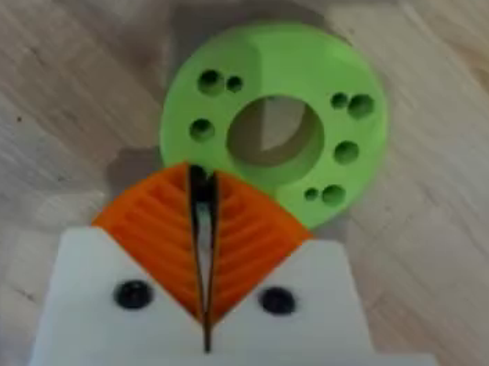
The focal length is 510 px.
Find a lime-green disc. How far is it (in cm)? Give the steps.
Position in the image: (276, 60)
Edges: (179, 69), (381, 157)
Apparent size = √((381 - 179)² + (157 - 69)²) = 220 px
Real size ≈ 8.8 cm
Distance = focal length × real size / apparent size = 510 × 8.8 / 220 = 20.4 cm
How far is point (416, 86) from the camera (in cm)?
21.3
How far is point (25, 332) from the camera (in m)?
0.249
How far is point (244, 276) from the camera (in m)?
0.151
